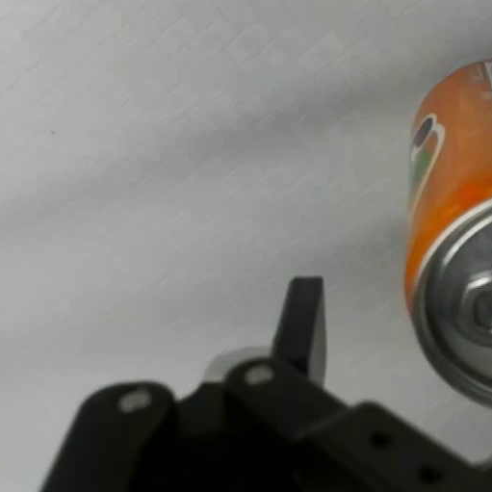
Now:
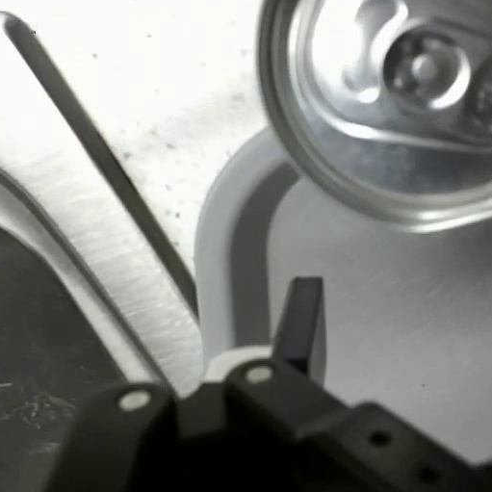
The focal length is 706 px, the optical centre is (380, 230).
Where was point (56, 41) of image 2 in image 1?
out of view
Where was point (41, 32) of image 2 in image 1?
out of view
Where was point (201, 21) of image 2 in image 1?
out of view
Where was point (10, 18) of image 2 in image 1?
out of view
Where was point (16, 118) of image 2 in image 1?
out of view
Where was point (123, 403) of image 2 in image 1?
on the gripper
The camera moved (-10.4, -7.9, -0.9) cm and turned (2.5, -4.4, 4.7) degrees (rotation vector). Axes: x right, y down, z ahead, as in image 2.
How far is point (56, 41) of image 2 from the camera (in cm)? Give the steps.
In image 1: out of view, so can't triangulate
Depth: about 21.9 cm
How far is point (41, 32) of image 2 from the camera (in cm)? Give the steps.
In image 1: out of view, so can't triangulate
Depth: about 21.9 cm
